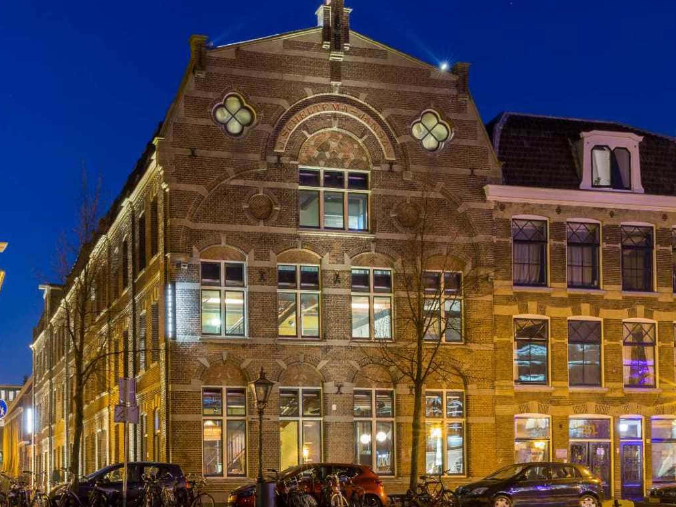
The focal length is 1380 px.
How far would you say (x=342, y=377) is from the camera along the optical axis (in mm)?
41588

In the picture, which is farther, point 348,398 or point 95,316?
point 95,316

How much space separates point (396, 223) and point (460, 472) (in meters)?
7.96

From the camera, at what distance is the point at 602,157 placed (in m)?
45.2

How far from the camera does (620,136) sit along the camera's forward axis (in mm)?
45175

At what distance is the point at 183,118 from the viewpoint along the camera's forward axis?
4094cm

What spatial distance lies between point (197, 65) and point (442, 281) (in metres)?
9.82

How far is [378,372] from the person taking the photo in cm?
4187

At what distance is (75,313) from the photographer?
48607 mm

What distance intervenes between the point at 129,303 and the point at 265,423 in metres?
8.82

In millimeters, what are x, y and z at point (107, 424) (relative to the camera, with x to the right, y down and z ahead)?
(-8719, 6468, 52285)

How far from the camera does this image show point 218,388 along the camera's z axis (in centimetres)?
4037

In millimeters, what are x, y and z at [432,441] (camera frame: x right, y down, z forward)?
(2911, 5801, 42300)

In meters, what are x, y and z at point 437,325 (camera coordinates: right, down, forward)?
(3.10, 2.22, 42.63)

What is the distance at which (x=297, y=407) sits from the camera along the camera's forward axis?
1622 inches

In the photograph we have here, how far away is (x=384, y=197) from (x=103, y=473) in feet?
44.6

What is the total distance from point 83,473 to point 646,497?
24.8 meters

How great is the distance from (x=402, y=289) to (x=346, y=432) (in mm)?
4727

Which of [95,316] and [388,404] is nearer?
[388,404]

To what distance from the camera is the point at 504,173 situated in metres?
44.3
